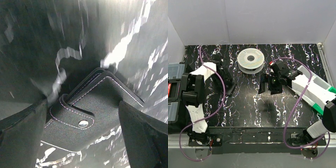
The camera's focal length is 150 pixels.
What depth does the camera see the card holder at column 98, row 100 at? 14.6 cm
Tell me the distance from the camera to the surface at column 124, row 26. 11.3 cm
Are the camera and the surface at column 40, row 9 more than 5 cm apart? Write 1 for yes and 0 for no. 1
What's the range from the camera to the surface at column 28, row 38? 10.6 cm
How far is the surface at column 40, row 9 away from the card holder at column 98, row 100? 9.0 cm
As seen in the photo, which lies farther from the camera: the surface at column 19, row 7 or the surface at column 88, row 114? the surface at column 88, row 114
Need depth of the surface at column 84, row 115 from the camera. 15.4 cm
